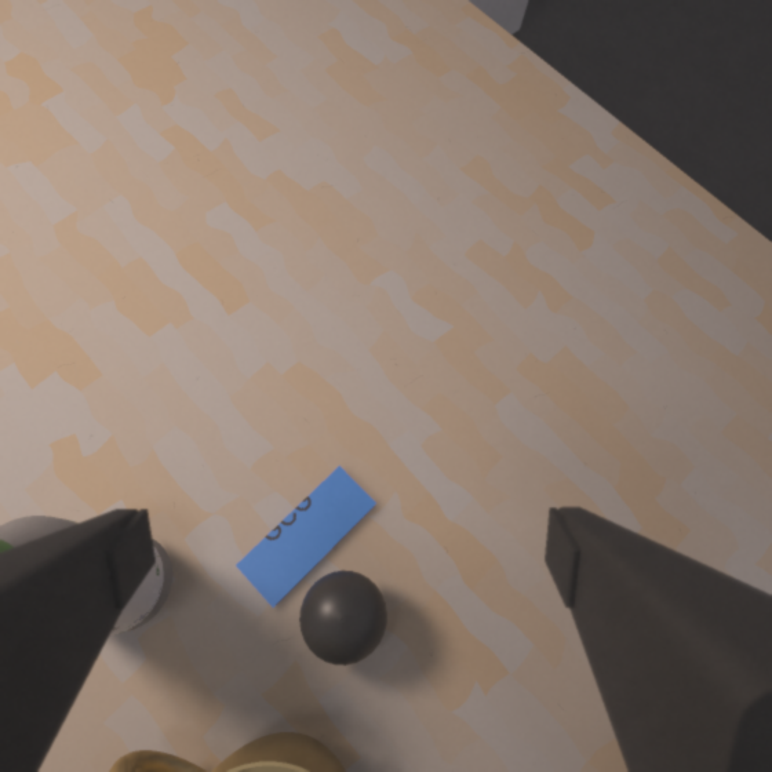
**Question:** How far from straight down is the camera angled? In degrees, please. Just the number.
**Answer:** 20

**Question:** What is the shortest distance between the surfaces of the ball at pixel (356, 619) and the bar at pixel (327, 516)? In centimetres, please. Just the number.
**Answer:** 1.2

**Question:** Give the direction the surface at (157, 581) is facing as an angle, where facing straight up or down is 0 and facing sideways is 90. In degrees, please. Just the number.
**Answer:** 90

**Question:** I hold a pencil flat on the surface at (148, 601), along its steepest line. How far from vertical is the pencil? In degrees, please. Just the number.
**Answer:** 0

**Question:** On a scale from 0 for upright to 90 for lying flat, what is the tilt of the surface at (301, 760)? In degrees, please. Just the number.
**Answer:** 0

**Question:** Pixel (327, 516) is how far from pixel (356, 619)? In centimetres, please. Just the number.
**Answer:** 6.5

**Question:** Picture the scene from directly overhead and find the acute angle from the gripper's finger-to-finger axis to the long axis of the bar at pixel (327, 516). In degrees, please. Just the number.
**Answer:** 45

